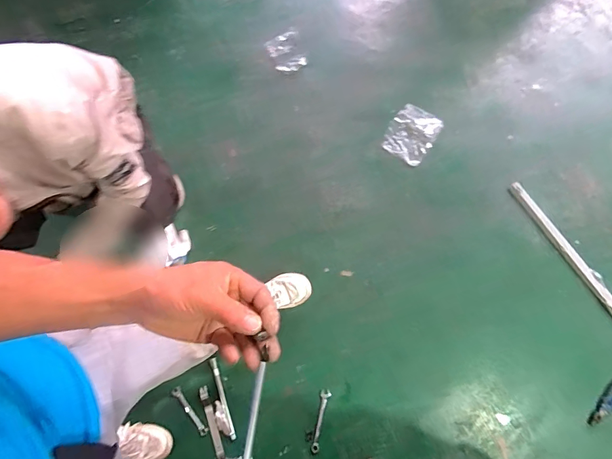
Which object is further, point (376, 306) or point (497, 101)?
point (497, 101)

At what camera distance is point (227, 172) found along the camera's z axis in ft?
4.522

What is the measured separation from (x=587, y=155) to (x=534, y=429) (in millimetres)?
971

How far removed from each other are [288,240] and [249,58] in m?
0.717

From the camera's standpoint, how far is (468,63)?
4.868 feet

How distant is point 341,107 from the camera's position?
1.431 metres

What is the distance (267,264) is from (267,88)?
0.662 m

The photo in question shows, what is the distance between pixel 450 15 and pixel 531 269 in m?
1.039

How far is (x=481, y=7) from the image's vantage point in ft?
5.074

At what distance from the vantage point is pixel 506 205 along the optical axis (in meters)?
1.362

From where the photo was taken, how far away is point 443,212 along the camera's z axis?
1.380 m

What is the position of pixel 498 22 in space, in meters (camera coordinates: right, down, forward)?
(0.764, -0.819, 1.525)

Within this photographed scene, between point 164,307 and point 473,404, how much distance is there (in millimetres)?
1203

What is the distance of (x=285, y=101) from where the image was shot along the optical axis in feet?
4.713

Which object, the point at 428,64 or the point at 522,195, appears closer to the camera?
the point at 522,195

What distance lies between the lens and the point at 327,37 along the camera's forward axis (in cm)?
149.0

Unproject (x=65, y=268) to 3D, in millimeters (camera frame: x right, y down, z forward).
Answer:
(-217, 35, 349)

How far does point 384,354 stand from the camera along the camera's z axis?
125.3 cm

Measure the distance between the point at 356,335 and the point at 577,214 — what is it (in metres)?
0.881

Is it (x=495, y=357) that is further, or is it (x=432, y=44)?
(x=432, y=44)

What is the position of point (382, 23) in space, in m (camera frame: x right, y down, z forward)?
(0.304, -0.821, 1.538)
